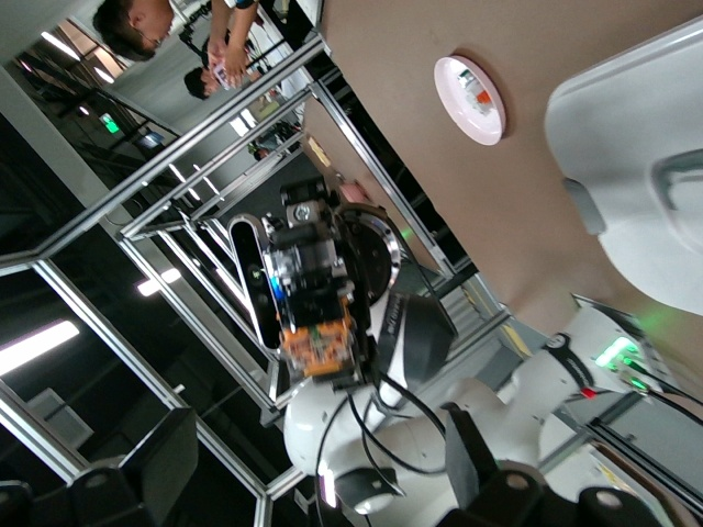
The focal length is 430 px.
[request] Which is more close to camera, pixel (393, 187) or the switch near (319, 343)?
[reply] Looks like the switch near (319, 343).
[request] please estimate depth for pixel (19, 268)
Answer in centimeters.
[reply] 127.0 cm, roughly.
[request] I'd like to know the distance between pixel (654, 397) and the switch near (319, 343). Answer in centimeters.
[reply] Close to 93.2 cm.
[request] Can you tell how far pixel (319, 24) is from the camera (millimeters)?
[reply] Somewhere near 1272 mm.
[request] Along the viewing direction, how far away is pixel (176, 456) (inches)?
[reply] Roughly 5.2 in from the viewpoint.
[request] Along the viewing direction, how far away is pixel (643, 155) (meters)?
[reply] The depth is 0.315 m.
